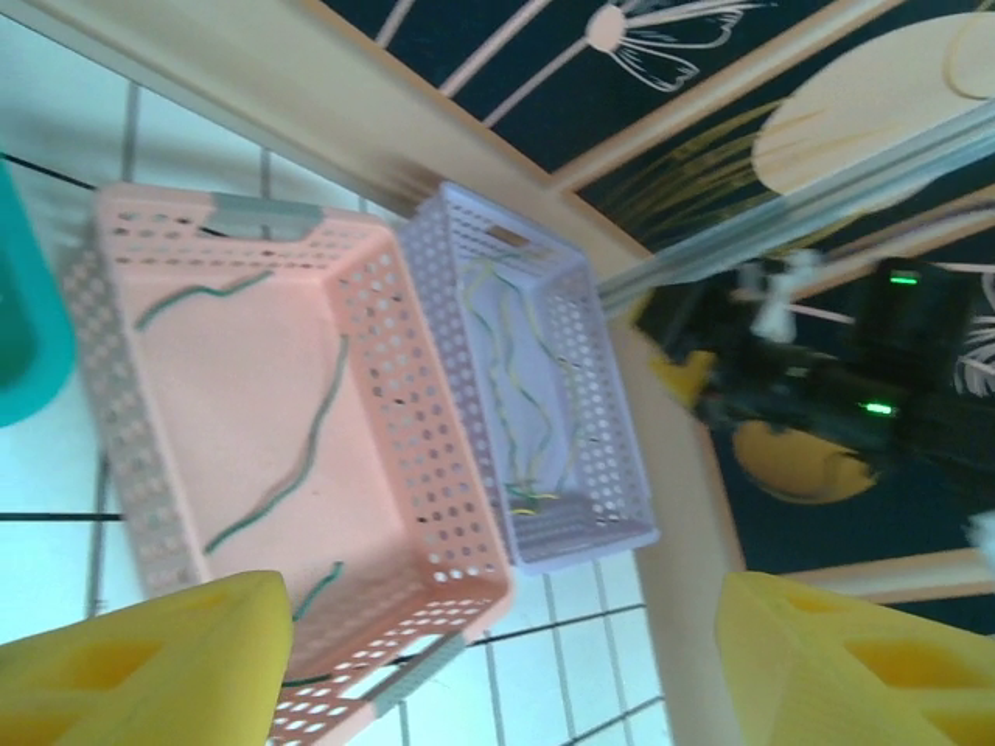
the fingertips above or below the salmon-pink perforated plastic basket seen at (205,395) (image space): Below.
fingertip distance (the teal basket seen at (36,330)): 22.9 centimetres.
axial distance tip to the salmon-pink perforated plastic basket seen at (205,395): 27.0 centimetres.
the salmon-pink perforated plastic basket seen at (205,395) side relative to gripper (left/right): Left.
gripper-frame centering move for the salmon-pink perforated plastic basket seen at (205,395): 18.5 centimetres left, then 11.0 centimetres down.
